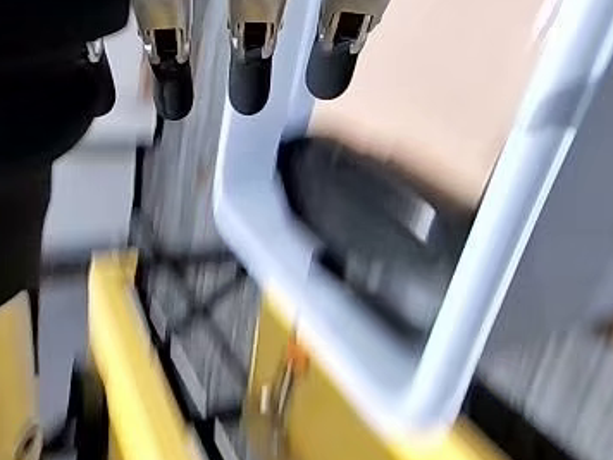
(1) What's the z-distance of the point at (582, 23) from the camera? A rough figure will do.
Solution: 10 inches
(2) At what distance from the camera does the point at (6, 417) appear? A rough figure will do.
Solution: 3 inches
(3) How much further away from here is the point at (476, 135) than the point at (42, 152)? A rough figure will do.
Solution: 14 inches
(4) how far is the point at (291, 126) from the point at (582, 23) in real life
A rough figure will do.
Solution: 13 inches
(5) Looking at this photo, is the point at (291, 126) farther from the camera than the point at (467, 55)?
Solution: yes
